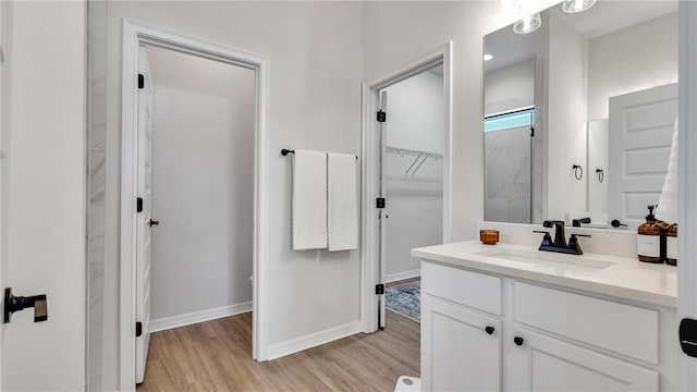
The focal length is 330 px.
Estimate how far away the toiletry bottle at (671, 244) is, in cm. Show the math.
Edges: (672, 224), (671, 265)
True size: about 14.9 cm
Apparent size = sqrt((672 - 671)^2 + (265 - 224)^2) = 41 px
Depth = focal length * true size / apparent size = 330 * 14.9 / 41 = 119.9 cm
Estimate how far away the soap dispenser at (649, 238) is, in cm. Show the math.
Edges: (652, 205), (651, 263)
True size: about 21.5 cm
Apparent size = sqrt((652 - 651)^2 + (263 - 205)^2) = 58 px
Depth = focal length * true size / apparent size = 330 * 21.5 / 58 = 122.3 cm
